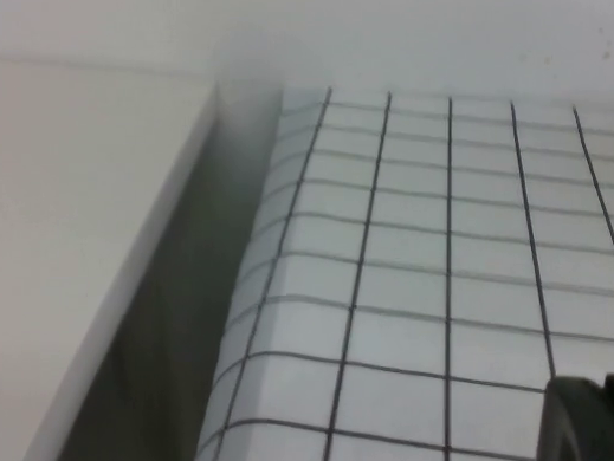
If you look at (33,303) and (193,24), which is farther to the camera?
(193,24)

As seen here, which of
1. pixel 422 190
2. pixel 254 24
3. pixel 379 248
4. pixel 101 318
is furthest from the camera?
pixel 254 24

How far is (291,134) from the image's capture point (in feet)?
1.718

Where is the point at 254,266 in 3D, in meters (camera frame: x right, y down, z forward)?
(-0.029, 0.020, 0.399)

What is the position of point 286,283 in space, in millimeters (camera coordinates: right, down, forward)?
(-11, 28, 372)

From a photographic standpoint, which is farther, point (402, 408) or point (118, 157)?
point (118, 157)

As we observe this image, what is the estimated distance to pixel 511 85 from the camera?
0.562 metres

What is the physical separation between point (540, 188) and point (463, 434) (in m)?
0.218

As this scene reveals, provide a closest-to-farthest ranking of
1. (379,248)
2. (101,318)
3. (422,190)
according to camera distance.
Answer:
(101,318) < (379,248) < (422,190)

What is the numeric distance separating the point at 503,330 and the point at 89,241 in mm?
227

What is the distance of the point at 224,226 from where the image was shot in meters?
0.660

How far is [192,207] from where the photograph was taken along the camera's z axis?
65.2 cm

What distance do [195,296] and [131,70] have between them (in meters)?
0.233

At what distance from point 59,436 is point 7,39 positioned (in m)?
0.389

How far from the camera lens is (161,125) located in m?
0.516

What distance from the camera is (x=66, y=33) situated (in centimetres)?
57.2

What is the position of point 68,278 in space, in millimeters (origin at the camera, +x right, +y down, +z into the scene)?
(-123, 25, 370)

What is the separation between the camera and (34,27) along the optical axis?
57.1 cm

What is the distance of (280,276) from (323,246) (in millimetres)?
35

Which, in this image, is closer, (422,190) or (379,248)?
(379,248)

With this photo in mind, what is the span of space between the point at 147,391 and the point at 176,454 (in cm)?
10.8

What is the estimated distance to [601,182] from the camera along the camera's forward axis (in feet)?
1.534

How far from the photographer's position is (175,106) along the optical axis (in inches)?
21.32
